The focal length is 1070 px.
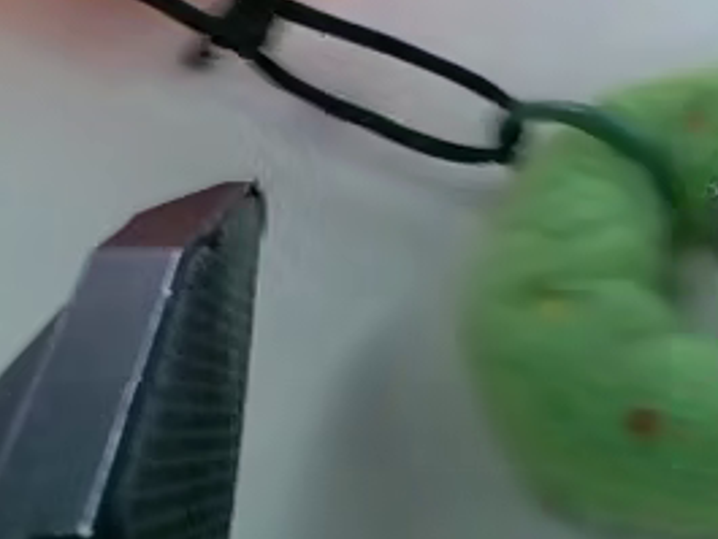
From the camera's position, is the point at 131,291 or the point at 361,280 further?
the point at 361,280

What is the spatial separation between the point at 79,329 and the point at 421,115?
73 mm

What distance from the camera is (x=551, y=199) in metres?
0.121

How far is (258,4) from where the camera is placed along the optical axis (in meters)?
0.135

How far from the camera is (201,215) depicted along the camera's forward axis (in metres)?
0.094

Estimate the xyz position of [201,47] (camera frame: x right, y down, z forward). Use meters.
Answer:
(-0.020, -0.028, 0.135)

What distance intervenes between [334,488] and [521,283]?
30 mm

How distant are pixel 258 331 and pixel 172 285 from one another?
1.65 inches

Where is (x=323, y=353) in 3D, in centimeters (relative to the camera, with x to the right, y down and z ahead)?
(-0.4, 0.9, 11.6)

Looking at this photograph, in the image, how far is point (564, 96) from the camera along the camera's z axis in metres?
0.141

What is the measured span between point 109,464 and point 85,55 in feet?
0.267

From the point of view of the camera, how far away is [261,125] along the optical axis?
0.427ft

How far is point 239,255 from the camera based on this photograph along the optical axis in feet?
0.339

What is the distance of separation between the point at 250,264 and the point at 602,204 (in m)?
0.040

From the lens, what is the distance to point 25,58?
0.131 meters

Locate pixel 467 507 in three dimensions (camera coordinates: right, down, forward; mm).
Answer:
(11, 24, 110)

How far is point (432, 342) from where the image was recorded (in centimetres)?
11.9

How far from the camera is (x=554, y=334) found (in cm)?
11.5
